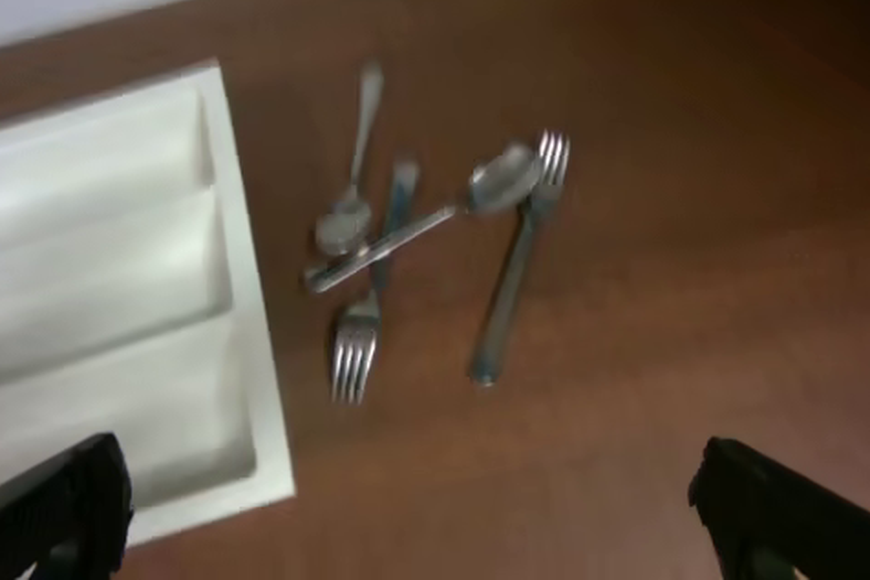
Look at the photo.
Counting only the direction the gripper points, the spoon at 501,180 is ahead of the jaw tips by 34.9 centimeters.
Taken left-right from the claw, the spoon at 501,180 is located 6.6 centimeters to the right.
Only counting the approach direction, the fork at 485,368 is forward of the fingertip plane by 23.8 centimeters.
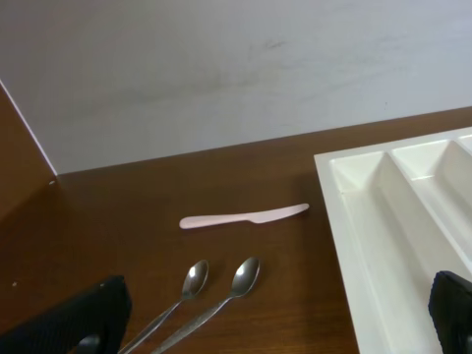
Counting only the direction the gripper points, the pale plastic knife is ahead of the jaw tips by 29.2 centimeters.
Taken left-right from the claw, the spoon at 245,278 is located 3.6 centimeters to the left.
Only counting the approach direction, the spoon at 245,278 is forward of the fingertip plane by 16.7 centimeters.
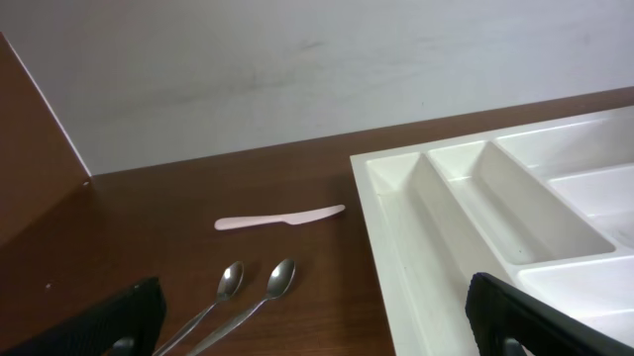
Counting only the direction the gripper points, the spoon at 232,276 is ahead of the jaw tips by 18.3 centimeters.
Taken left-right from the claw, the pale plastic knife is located 2.2 centimeters to the left.
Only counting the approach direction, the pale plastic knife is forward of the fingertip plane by 27.6 centimeters.
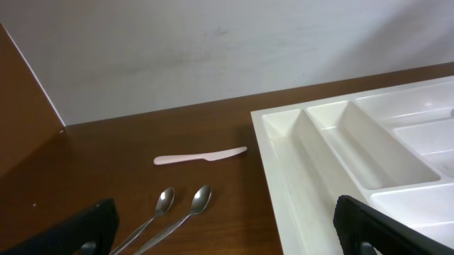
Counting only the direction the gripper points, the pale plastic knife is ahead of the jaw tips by 29.2 centimeters.
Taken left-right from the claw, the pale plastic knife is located 12.1 centimeters to the left.
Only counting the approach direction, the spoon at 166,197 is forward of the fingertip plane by 18.2 centimeters.
